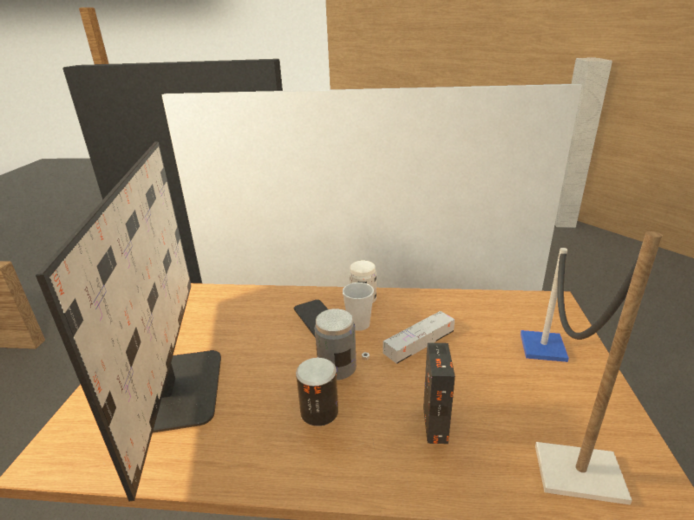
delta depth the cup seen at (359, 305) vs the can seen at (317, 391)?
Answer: 0.26 metres
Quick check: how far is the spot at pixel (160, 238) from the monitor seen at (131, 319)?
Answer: 0.26 metres
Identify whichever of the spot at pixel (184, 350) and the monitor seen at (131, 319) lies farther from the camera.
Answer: the spot at pixel (184, 350)
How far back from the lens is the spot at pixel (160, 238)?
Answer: 0.93 metres
